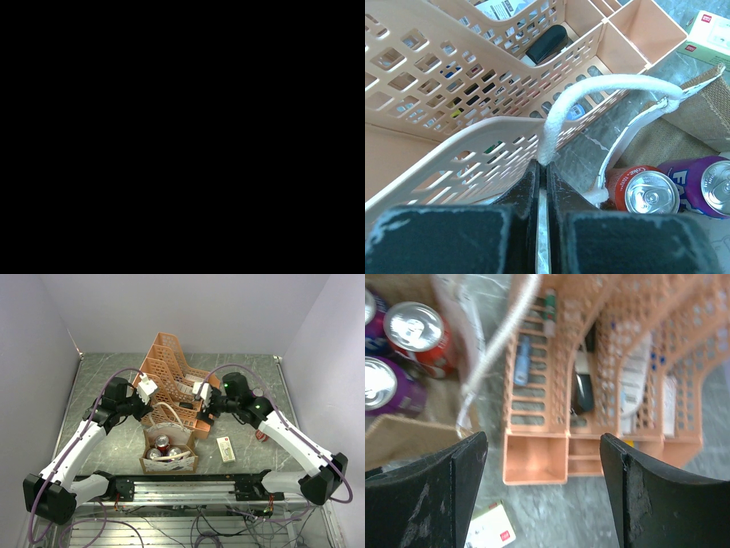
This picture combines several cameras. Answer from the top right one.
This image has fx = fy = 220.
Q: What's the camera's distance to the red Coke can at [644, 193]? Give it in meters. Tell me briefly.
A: Depth: 0.221 m.
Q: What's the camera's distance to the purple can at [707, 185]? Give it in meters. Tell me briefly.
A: Depth: 0.219 m.
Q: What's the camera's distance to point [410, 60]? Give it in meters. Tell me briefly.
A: Depth: 0.137 m.
